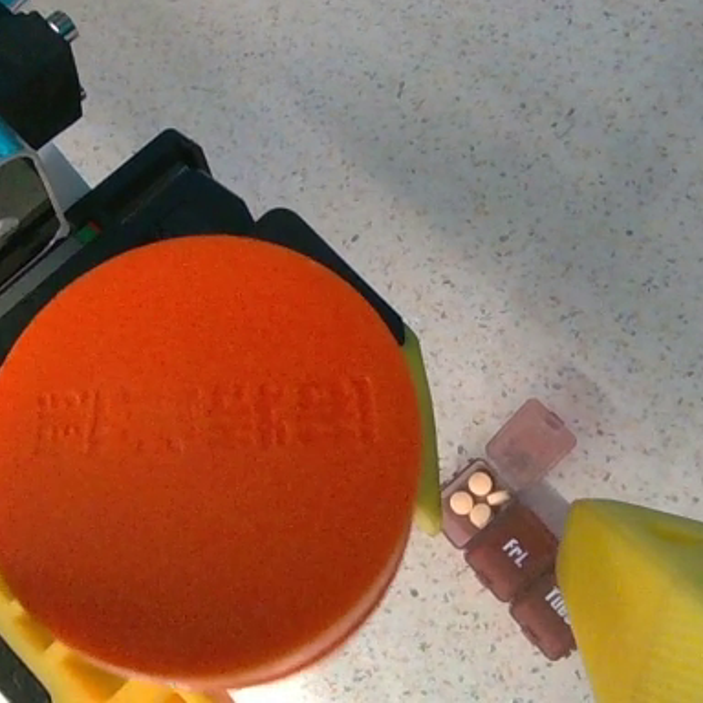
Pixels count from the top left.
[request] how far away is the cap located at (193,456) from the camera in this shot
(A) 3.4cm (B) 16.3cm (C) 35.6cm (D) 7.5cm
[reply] D
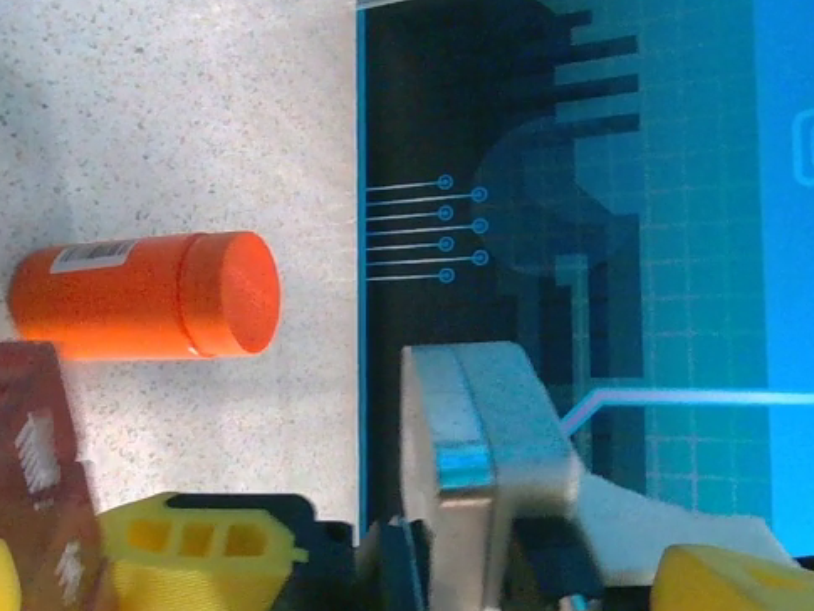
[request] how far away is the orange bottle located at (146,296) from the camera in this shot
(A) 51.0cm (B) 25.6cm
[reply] B
